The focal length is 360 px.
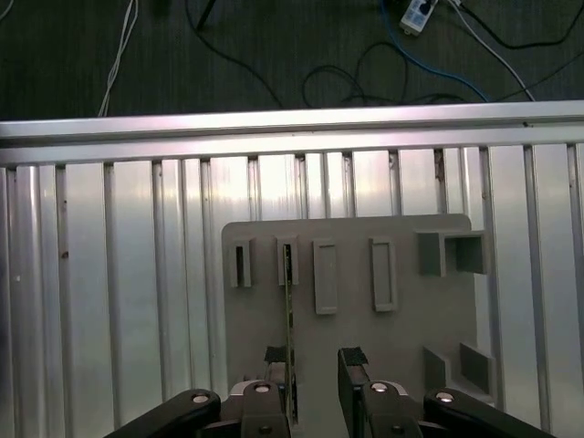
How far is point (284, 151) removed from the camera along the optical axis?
30.5 cm

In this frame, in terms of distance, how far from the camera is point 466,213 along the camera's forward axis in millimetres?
310

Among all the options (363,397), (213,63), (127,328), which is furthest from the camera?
(213,63)

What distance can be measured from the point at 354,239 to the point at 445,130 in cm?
13.0

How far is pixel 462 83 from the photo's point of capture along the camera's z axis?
3.857 ft

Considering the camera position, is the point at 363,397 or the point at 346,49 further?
the point at 346,49

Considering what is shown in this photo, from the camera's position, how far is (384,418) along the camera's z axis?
9.5 cm

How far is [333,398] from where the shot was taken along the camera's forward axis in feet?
0.96

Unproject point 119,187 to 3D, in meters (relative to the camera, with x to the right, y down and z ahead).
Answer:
(-0.142, -0.031, 0.299)

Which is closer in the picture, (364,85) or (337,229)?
(337,229)

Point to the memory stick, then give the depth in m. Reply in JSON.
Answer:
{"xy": [289, 311], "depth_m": 0.287}

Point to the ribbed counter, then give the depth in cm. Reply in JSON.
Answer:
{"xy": [119, 302], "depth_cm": 29.6}

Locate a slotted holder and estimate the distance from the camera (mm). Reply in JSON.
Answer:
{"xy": [287, 260], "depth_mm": 275}

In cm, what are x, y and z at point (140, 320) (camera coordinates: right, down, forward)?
(-12.3, 7.9, 29.6)

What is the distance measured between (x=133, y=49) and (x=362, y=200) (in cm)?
113.5

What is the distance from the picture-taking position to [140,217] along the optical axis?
0.30 metres

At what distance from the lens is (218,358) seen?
0.977ft

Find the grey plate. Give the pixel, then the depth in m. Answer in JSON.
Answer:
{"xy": [401, 357], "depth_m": 0.295}

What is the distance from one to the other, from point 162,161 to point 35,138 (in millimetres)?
106

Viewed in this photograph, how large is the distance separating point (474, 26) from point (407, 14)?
23.9cm

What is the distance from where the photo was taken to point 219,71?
1.14 meters
